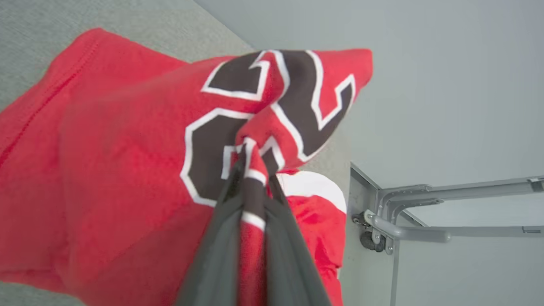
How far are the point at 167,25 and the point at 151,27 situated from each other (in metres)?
0.019

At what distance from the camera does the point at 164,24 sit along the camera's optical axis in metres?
0.236

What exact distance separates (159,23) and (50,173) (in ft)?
0.561

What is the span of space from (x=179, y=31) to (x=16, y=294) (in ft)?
0.824

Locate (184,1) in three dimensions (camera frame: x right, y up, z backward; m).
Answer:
(-0.101, 0.174, -0.269)

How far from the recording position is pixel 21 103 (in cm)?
14.6

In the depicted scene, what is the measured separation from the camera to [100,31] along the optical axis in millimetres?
186

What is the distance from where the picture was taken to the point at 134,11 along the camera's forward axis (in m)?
0.217

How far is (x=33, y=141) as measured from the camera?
15.0 centimetres

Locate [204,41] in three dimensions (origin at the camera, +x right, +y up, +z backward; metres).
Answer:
(-0.076, 0.125, -0.266)

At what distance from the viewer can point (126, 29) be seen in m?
0.207

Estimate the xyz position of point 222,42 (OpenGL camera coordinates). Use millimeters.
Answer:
(-60, 133, -286)

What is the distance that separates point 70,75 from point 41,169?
7.3 cm

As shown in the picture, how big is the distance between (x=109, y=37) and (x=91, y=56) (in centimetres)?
2.3

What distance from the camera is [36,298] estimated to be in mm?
131

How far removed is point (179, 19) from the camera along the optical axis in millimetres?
253

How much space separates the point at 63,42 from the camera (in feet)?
0.558

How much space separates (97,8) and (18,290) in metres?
0.219
